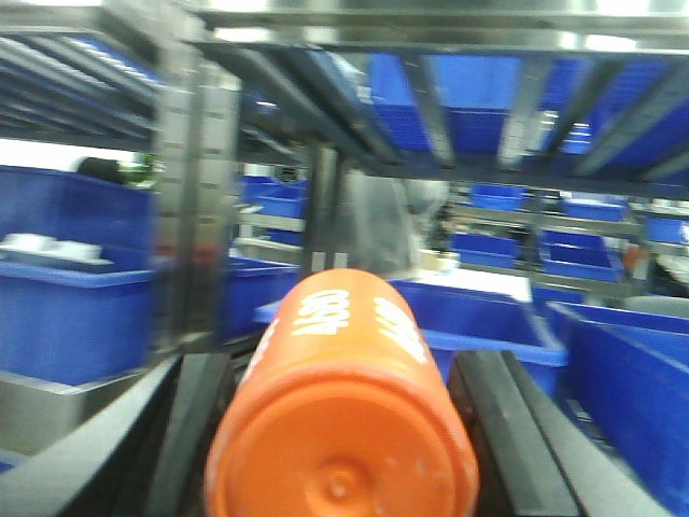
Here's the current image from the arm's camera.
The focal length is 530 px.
the surface at (96, 379) camera distance = 0.723m
dist the orange cylinder at (345, 453) to the surface at (76, 278) = 0.695m
the surface at (291, 31) depth from viewpoint = 0.651m
the orange cylinder at (345, 453) range from camera = 0.084m
closer to viewer the surface at (243, 292) vs the surface at (322, 473) = the surface at (322, 473)
the surface at (202, 120) vs the surface at (465, 317) farther = the surface at (465, 317)
